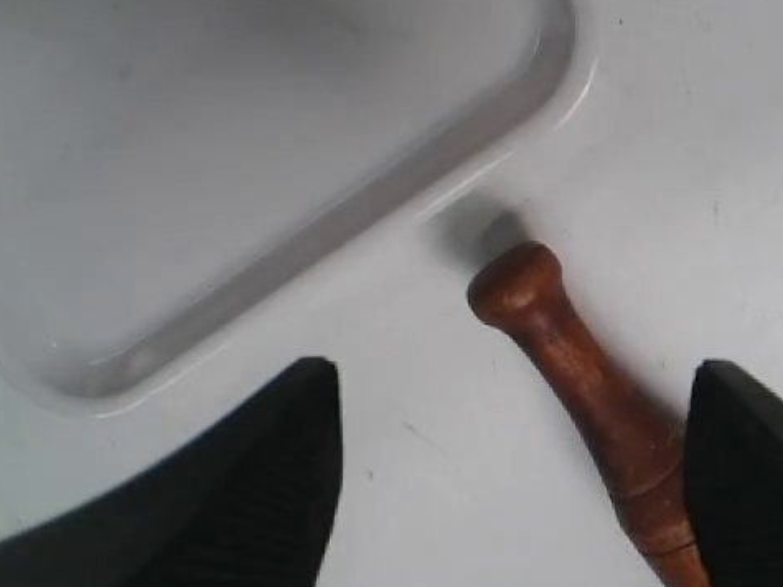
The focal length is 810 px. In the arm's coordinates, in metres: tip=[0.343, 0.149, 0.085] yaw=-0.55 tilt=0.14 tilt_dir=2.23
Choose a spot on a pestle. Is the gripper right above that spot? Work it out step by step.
Pestle: pixel (587, 380)
Spot straight below the gripper: (551, 272)
Error right in the image ~ 0.011 m
Error up in the image ~ -0.025 m
Image right, in the arm's axes = (cos(yaw), sin(yaw)) = (cos(-0.55), sin(-0.55)) = (0.853, -0.523)
Image up, in the arm's axes = (-sin(yaw), cos(yaw)) = (0.523, 0.853)
Move = error right * image right + error up * image up = 0.011 * (0.853, -0.523) + (-0.025) * (0.523, 0.853) = (-0.004, -0.027) m
New position = tip + move = (0.343, 0.149) + (-0.004, -0.027) = (0.339, 0.122) m
Length of the move = sqrt((-0.004)**2 + (-0.027)**2) = 0.027 m
Lined up (within 0.02 m)? 0.027 >= 0.02, so no
